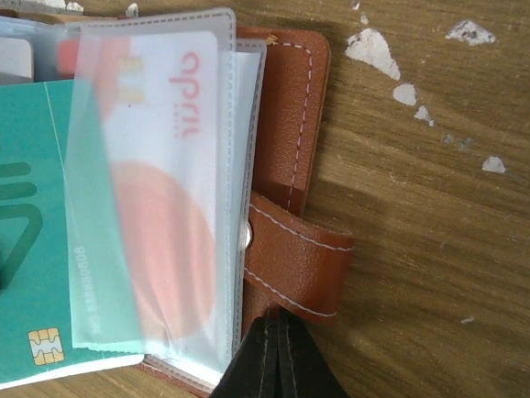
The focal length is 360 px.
If the screen darkens row by row starting at the bottom, which of the white credit card located at (6, 56) or the teal credit card located at (27, 348) goes dark first? Answer in JSON.
Answer: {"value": "the teal credit card"}
If I poke the teal credit card located at (27, 348) on its right side, will it slide toward the centre of the photo? Answer in JSON.
Answer: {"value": "no"}
Which way should the gripper move sideways to back away from the white credit card located at (6, 56), left or right, from the camera's view? Answer in JSON.
Answer: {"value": "right"}
Rotate this image 180 degrees: would the white credit card located at (6, 56) then appear higher than the teal credit card located at (27, 348)? Answer in JSON.
Answer: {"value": "no"}
